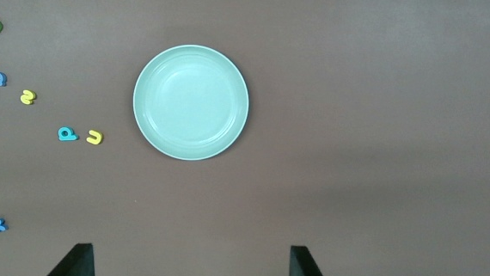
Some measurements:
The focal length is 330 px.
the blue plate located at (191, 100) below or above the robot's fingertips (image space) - above
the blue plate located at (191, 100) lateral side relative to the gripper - left
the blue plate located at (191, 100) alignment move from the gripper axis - left: 31 millimeters / up: 66 millimeters
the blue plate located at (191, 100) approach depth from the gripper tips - 436 millimeters
